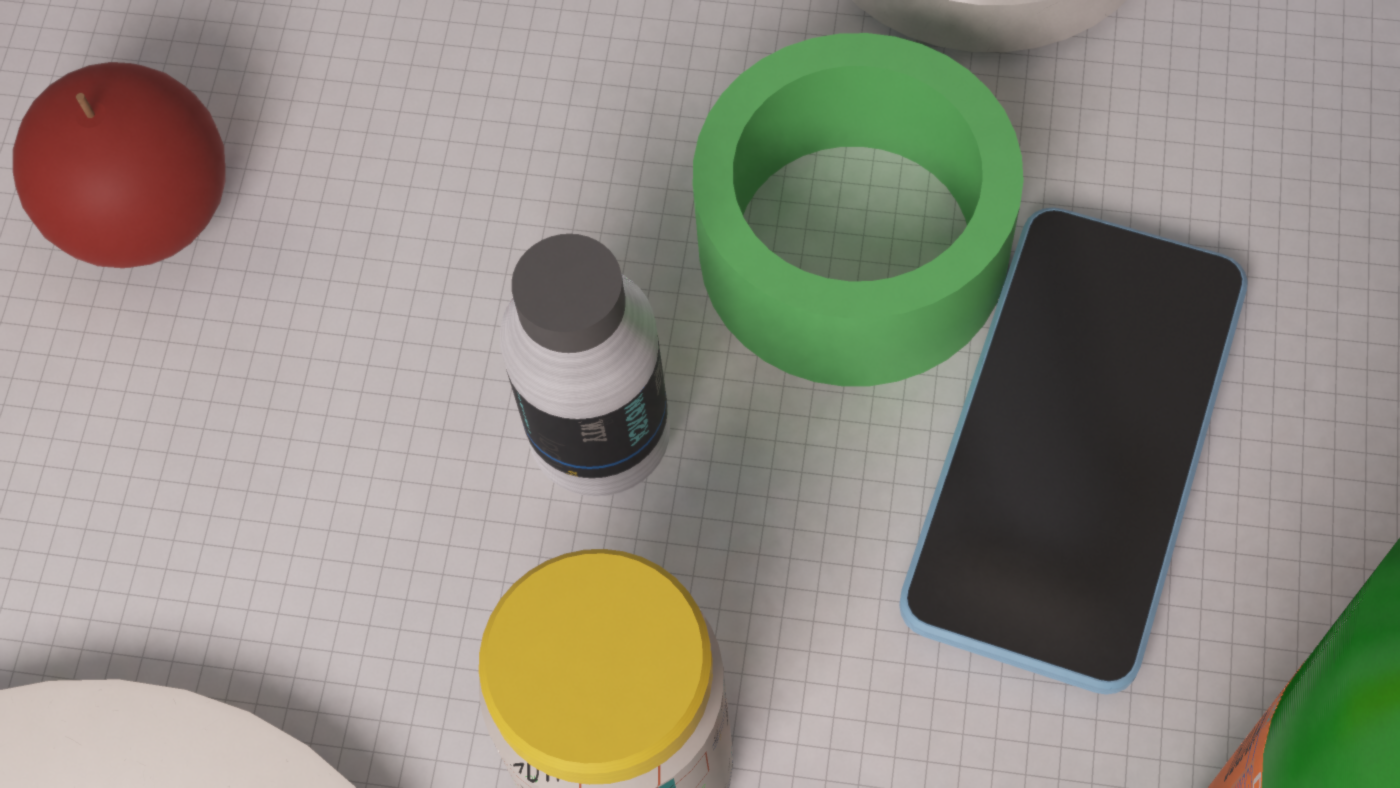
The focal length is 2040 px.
Please tell me the depth of the jar at (604, 678) as seen from the camera. Round it.

approx. 50 cm

What is the true 3D distance from the phone at (1076, 451) to the jar at (604, 678)? Round it.

approx. 19 cm

Find the distance between the bottle at (585, 367) and the camera. Round it.

approx. 56 cm

Compare the phone at (1076, 451) with the point at (689, 619): which one is closer to the camera?

the point at (689, 619)

Quick one: depth of the point at (1098, 400)? Round it.

approx. 63 cm

